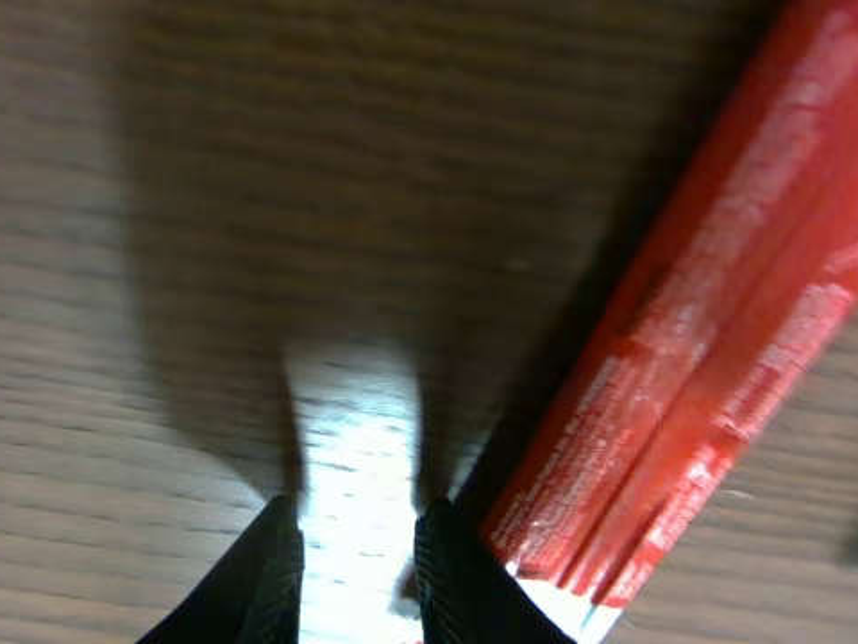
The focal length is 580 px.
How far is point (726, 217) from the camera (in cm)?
7.0
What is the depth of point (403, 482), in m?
0.096
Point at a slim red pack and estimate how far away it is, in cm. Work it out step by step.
Pixel: (689, 340)
Edges: (641, 254), (812, 358)
Size in the image = √((812 - 641)² + (358 - 254)²) = 200 px
True size ≈ 2.4 cm
Distance from the camera = focal length · true size / size in the image = 580 · 2.4 / 200 = 7.0 cm
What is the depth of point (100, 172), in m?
0.074
